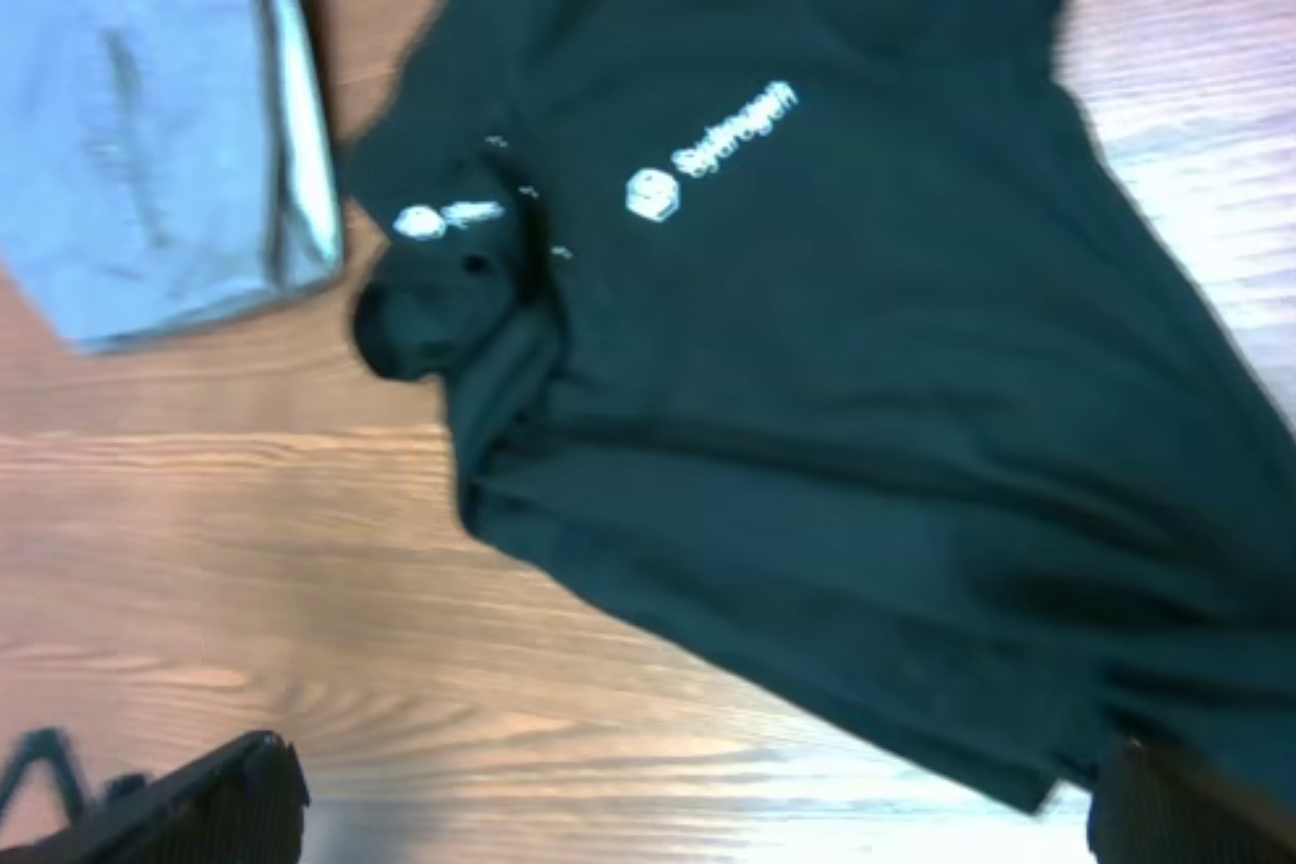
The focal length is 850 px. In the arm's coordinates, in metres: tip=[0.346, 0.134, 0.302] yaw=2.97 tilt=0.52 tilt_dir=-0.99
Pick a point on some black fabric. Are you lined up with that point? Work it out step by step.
Black fabric: pixel (870, 430)
Where the gripper would land: (953, 511)
Gap right in the image ≈ -0.038 m
Gap up in the image ≈ 0.036 m
Image right, in the arm's axes = (cos(yaw), sin(yaw)) = (cos(2.97), sin(2.97)) = (-0.985, 0.171)
Image up, in the arm's axes = (-sin(yaw), cos(yaw)) = (-0.171, -0.985)
Move = gap right · image right + gap up · image up = -0.038 · (-0.985, 0.171) + 0.036 · (-0.171, -0.985) = (0.031, -0.042) m
New position = tip + move = (0.346, 0.134) + (0.031, -0.042) = (0.377, 0.092) m
Length of the move = √(0.031² + (-0.042)²) = 0.052 m
Lined up (within 0.02 m)? 0.052 ≥ 0.02, so no
